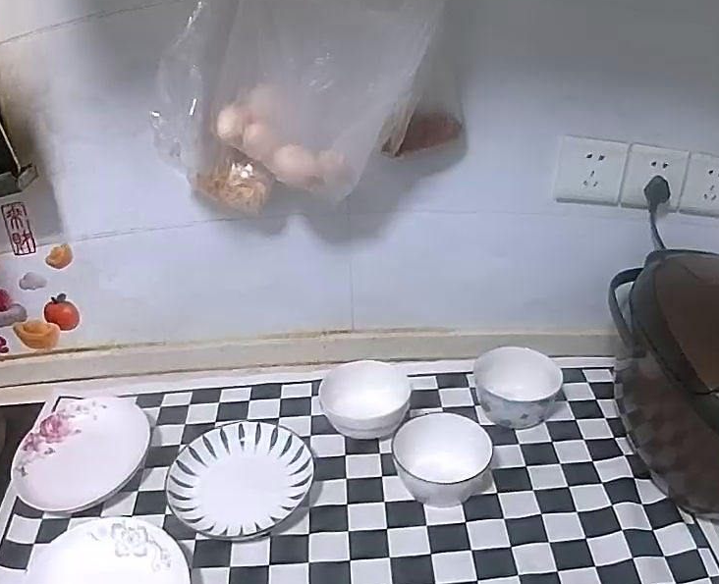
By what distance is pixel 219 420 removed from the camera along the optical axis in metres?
0.79

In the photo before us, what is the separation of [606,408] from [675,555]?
0.25 m

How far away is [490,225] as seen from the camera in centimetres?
78.0

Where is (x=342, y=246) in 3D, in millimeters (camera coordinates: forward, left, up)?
(803, 23, 60)

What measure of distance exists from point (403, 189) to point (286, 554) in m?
0.46

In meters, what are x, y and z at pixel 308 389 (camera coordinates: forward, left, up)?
(0.838, 0.071, -0.134)

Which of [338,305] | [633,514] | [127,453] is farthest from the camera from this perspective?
[338,305]

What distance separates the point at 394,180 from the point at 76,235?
0.44 m

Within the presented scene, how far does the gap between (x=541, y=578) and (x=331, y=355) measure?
447mm

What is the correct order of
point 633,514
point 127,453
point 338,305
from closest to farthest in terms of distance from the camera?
point 633,514, point 127,453, point 338,305

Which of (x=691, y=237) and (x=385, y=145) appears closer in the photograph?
(x=385, y=145)

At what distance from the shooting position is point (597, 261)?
801 millimetres

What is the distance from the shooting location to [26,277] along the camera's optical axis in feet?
2.66

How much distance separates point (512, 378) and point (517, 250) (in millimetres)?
177

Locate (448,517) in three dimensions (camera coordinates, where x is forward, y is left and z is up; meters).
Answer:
(0.631, -0.097, -0.249)

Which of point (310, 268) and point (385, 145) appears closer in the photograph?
point (385, 145)

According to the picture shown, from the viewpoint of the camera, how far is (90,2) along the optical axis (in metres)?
0.61

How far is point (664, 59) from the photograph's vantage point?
64.3cm

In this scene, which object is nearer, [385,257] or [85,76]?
[85,76]

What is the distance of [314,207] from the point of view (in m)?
0.77

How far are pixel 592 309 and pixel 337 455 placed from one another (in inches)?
16.80

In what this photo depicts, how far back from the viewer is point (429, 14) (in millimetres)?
553

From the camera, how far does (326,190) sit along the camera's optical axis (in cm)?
67.6
